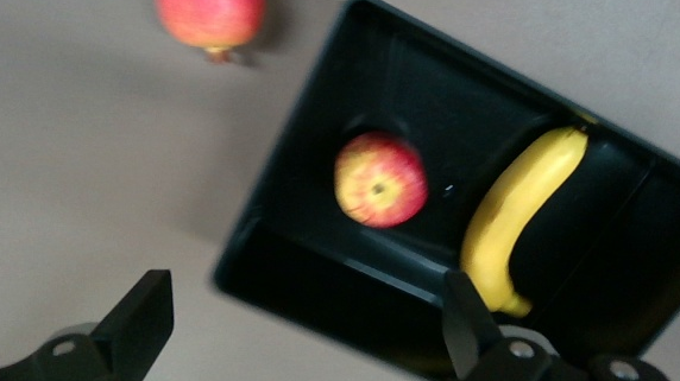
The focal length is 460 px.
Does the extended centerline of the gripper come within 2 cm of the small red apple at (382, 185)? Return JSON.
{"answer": false}
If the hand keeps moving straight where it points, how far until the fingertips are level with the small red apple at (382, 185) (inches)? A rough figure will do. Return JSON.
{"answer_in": 7}
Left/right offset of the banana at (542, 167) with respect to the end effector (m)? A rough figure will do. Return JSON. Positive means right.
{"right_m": 0.18}
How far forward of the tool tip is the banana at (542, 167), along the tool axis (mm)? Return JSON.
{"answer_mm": 207}
